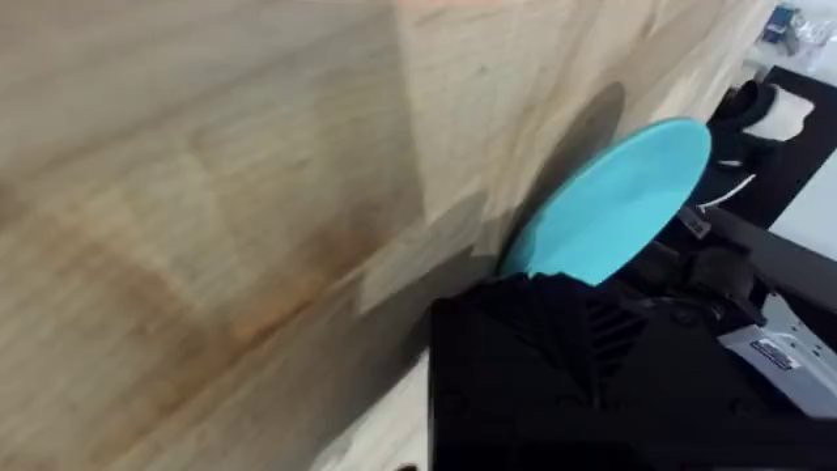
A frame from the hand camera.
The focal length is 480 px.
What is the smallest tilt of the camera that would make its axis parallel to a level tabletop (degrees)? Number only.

24

